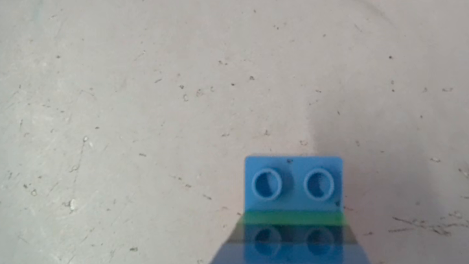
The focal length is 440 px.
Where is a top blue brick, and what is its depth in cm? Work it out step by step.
Position in the image: (290, 183)
Endpoints: (245, 184), (342, 184)
Size in the image = 342 - 245 = 97 px
Actual size ≈ 2.8 cm
Depth = focal length * actual size / size in the image = 440 * 2.8 / 97 = 12.7 cm
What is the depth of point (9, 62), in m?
0.20
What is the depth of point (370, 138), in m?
0.19
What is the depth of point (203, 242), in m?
0.19
